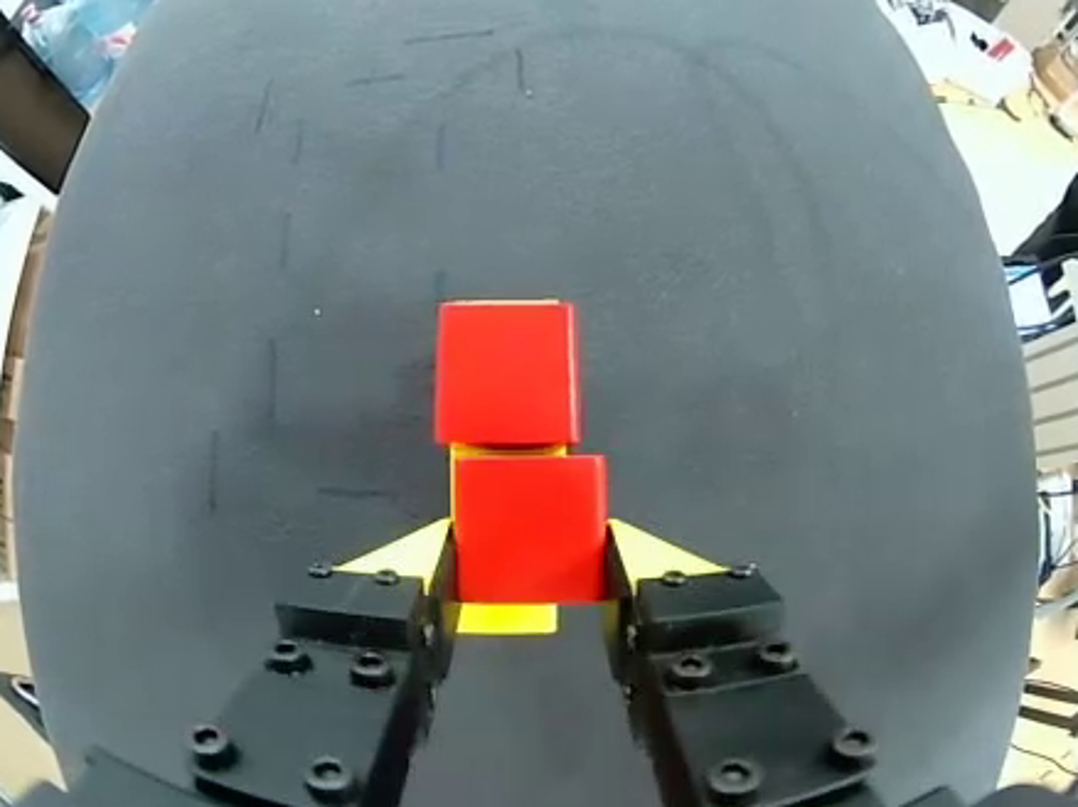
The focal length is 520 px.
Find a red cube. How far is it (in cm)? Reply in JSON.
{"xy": [508, 392], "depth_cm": 10.6}
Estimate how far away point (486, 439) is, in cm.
10.3
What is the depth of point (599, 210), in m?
0.255
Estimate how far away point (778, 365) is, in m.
0.233
